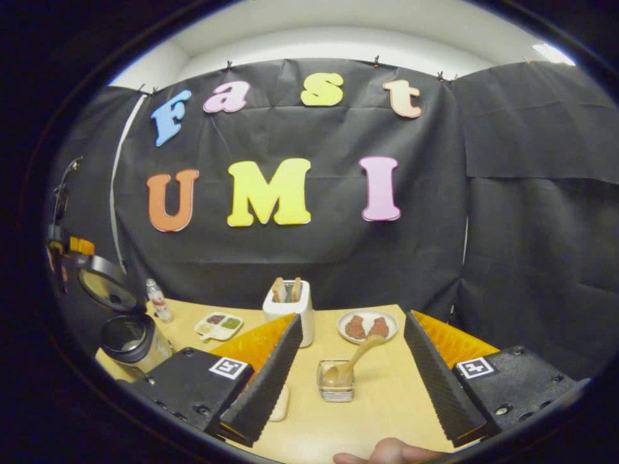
- which farther the wooden spoon at <371, 342> or the small divided tray at <220, 325>: The small divided tray.
- the spot at pixel <513, 168> vs the metal chopstick holder at <336, 392> farther: The spot at pixel <513, 168>.
- 3D distance between the metal chopstick holder at <336, 392> and the spot at pixel <513, 168>: 43.5 inches.
- estimated 3D distance, the spot at pixel <346, 111> to the wooden spoon at <371, 342>: 39.4 inches.
- true distance the small divided tray at <220, 325> to the spot at pixel <420, 91>: 61.6 inches.
- the spot at pixel <331, 209> z distance from camera: 32.6 inches.
- the spot at pixel <420, 91> depth value: 30.6 inches.
- 3D distance between the spot at pixel <331, 209> and the spot at pixel <276, 301>: 18.1 inches.
